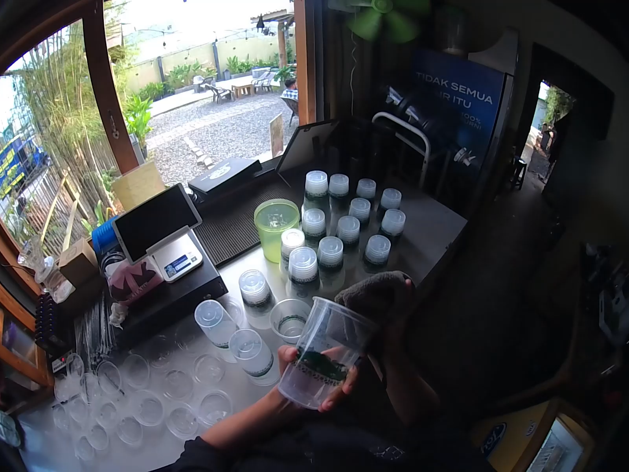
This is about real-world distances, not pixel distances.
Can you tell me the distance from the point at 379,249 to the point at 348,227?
0.333ft

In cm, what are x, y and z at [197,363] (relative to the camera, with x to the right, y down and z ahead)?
(-27.5, 30.9, 47.1)

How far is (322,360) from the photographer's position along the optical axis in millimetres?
222

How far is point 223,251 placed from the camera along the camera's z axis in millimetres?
718

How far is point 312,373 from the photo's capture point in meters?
0.22

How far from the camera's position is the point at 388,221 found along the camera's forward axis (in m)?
0.61

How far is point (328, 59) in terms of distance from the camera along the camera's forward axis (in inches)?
30.32

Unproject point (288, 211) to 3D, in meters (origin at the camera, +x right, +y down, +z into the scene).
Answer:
(-0.077, -0.074, 0.724)

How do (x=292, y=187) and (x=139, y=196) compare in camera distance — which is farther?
(x=292, y=187)

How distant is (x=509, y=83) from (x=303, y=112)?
3.196ft

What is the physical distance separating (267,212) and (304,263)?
0.26 metres

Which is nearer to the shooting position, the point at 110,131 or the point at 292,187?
the point at 110,131

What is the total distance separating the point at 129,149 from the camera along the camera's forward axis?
584mm

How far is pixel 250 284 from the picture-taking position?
0.47 metres

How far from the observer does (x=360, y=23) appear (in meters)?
0.56

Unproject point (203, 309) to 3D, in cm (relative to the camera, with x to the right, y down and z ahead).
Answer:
(-20.2, 13.6, 39.6)

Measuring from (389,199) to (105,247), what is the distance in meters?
0.85

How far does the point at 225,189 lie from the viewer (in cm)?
104.1

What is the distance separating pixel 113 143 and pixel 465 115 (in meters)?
1.45

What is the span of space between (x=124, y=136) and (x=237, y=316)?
2.204 ft
